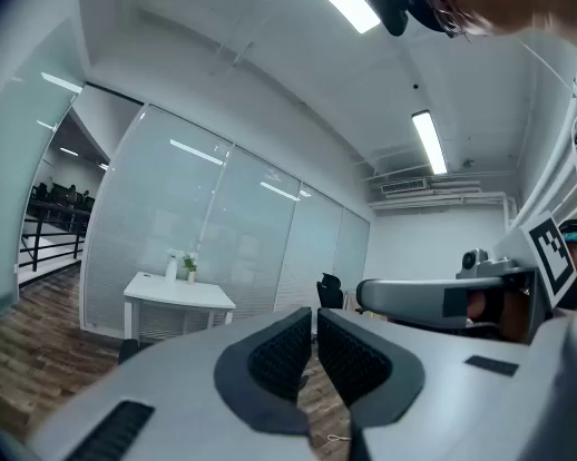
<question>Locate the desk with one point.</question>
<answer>(177, 293)</answer>
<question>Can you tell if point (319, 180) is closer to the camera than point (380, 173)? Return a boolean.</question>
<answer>true</answer>
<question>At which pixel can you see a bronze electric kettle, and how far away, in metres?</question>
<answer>not in frame</answer>
